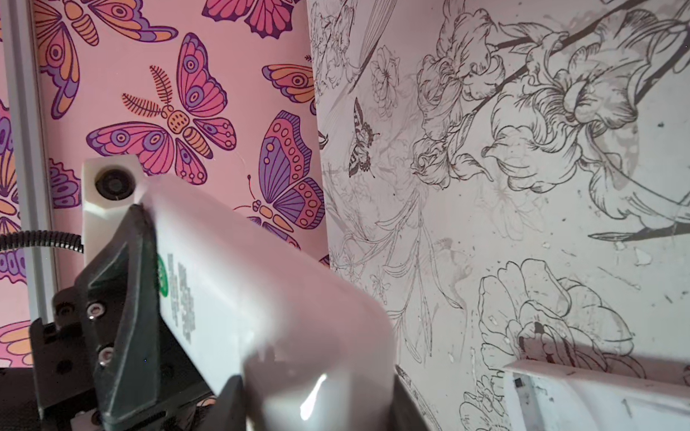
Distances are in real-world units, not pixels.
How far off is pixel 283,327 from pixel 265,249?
24 millimeters
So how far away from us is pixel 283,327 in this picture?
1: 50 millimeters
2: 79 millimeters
2
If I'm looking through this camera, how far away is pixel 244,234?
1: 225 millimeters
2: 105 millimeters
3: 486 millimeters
2
